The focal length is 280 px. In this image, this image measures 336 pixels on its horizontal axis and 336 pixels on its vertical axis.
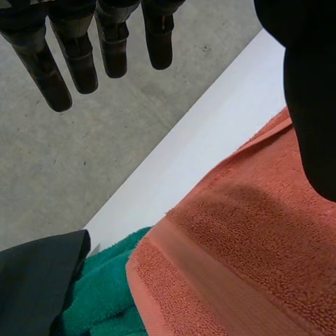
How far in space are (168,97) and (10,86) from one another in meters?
0.351

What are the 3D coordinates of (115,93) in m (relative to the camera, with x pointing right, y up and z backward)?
(-0.124, 0.174, -0.643)

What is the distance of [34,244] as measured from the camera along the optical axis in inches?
15.17

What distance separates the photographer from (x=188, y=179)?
1.330 ft

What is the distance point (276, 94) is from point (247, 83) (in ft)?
0.452

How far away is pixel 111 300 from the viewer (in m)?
0.280

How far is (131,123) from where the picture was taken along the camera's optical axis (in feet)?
2.184

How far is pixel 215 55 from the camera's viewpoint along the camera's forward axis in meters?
0.718

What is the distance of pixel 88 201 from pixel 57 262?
296 millimetres

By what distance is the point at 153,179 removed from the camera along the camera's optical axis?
0.523 metres

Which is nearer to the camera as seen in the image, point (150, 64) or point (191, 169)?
point (191, 169)

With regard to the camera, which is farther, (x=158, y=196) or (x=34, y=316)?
(x=158, y=196)

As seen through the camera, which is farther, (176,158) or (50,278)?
(176,158)

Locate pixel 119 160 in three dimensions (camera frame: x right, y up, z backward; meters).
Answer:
(-0.118, 0.019, -0.666)

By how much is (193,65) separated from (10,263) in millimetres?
588

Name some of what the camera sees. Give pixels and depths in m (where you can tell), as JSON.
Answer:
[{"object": "orange towel", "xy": [257, 266]}, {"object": "green cloth", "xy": [107, 287], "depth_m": 0.295}, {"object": "dark garments", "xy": [5, 287], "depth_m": 0.305}]

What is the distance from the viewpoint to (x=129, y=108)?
2.161ft

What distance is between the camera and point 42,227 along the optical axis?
0.625 meters
